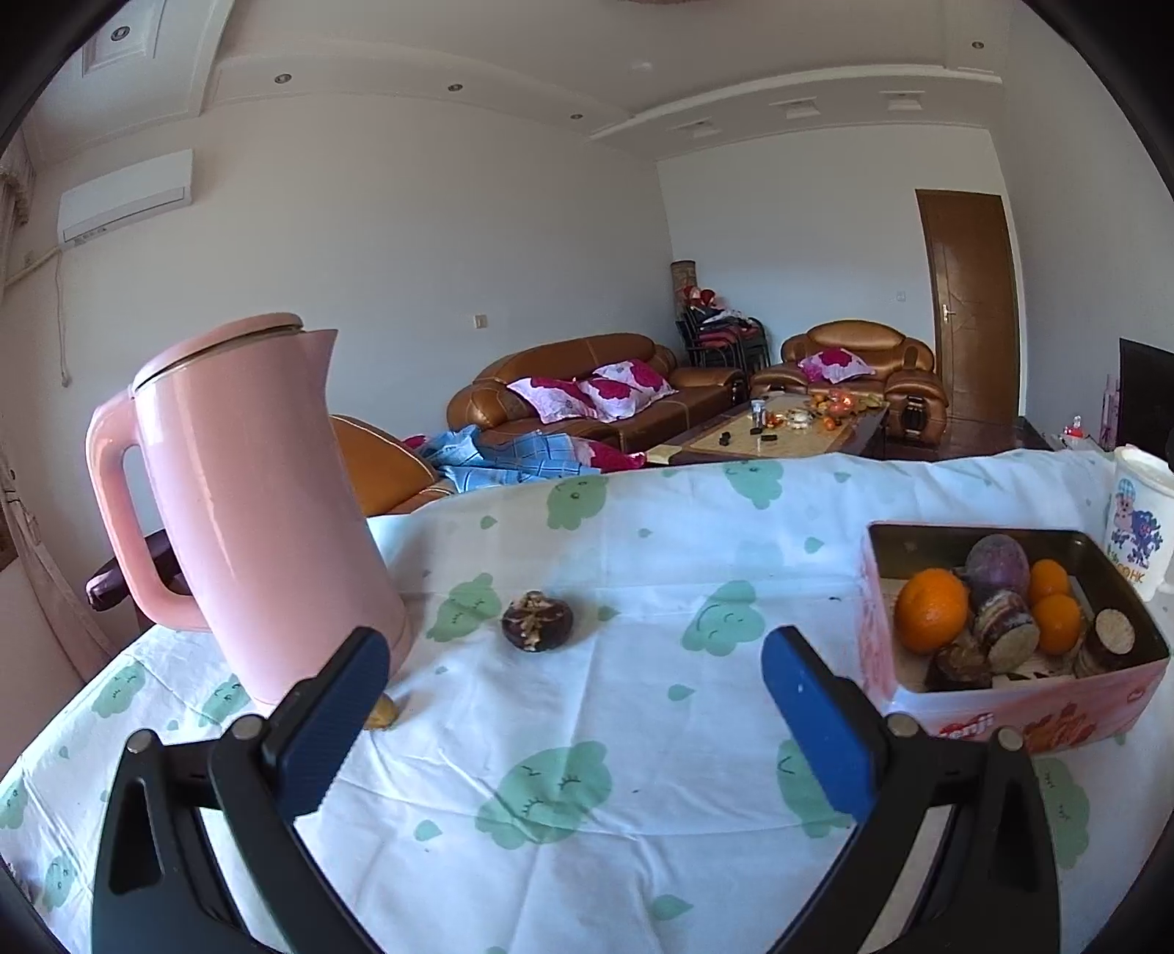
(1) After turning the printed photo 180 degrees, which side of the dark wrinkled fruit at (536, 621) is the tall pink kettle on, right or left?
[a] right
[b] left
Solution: [a] right
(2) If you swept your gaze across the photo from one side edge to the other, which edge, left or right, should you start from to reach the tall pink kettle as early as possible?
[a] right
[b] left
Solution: [b] left
